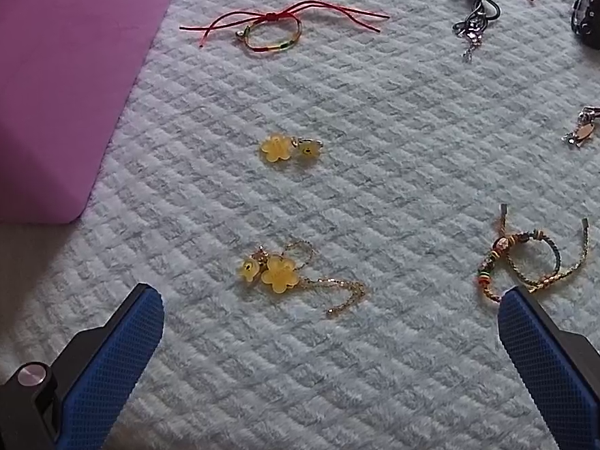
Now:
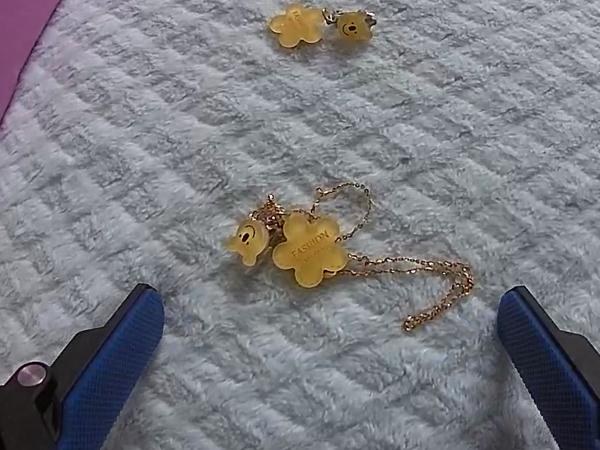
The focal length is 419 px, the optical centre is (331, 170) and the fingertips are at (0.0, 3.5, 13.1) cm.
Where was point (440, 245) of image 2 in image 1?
[348, 273]
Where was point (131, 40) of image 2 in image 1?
[177, 150]
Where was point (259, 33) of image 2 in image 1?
[255, 152]
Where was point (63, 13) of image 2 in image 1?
[125, 121]
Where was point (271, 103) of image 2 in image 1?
[262, 196]
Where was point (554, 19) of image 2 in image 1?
[442, 132]
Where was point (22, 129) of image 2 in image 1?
[107, 201]
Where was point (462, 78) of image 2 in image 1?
[371, 180]
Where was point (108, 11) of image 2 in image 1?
[158, 126]
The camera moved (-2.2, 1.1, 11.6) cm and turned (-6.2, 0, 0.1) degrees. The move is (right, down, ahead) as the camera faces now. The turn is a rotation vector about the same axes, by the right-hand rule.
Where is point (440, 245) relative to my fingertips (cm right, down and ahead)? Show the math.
In image 1: (348, 273)
Lens distortion: small
Corrected for the turn = (348, 273) rotated by (6.2, 0, -0.1) degrees = (348, 226)
Parallax in x = 348 - 440 = -92 px
Pixels from centre = 348 - 331 = 17 px
Depth = (focal length * move right - pixels from centre * move ahead) / parallax = (419 * (-2.2) - 17 * 11.6) / (-92) = (-921.8 - 197.2) / (-92) = -1119 / (-92) = 12.2 cm
Right of the camera ~ 3.3 cm
Down from the camera ~ 2.3 cm
From the fingertips = (right, down, depth) - fingertips = (3.3, 2.3, 12.2) - (0.0, 3.5, 13.1) = (3.3, -1.2, -0.9) cm
Between the fingers? maybe
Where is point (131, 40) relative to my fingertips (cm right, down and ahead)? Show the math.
In image 1: (177, 150)
Lens distortion: too large to triangulate
Depth ~ 15.4 cm
Right of the camera ~ -8.4 cm
Down from the camera ~ -5.4 cm
From the fingertips = (right, down, depth) - fingertips = (-8.4, -5.4, 15.4) - (0.0, 3.5, 13.1) = (-8.4, -8.9, 2.3) cm
Between the fingers? no
